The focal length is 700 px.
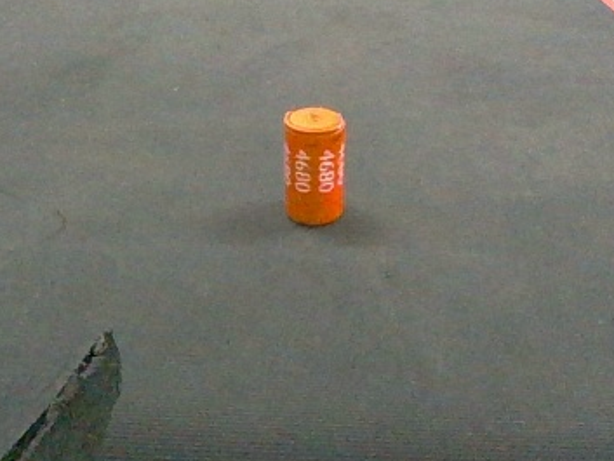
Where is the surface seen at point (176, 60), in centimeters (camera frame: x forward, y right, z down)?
(86.2, -16.2, -21.2)

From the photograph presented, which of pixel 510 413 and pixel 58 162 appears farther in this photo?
pixel 58 162

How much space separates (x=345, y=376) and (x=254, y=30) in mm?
676

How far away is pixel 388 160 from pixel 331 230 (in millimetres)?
133

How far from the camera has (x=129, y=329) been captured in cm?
43.8

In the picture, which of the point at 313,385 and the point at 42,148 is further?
the point at 42,148

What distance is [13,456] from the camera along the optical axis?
80 millimetres

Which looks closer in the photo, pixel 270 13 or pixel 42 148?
pixel 42 148

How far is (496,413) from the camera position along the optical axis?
38.5cm

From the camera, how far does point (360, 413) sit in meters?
0.386

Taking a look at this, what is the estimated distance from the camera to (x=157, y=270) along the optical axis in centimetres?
48.9

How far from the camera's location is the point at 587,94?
0.784 meters

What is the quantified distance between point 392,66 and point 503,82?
13.6 centimetres

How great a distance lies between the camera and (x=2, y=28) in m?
0.954

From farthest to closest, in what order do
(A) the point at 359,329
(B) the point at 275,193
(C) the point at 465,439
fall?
1. (B) the point at 275,193
2. (A) the point at 359,329
3. (C) the point at 465,439

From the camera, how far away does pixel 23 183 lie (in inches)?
23.22

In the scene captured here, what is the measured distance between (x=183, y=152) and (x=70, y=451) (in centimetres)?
56.6

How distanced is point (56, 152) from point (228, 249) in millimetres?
234

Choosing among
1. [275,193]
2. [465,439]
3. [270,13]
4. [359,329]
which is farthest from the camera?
[270,13]

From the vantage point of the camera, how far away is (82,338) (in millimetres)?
430

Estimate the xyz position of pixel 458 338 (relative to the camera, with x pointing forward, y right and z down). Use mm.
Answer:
(430, 93, 66)

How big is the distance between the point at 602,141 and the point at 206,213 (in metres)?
0.401

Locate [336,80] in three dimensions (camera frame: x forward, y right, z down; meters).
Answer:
(0.807, 0.035, -0.175)
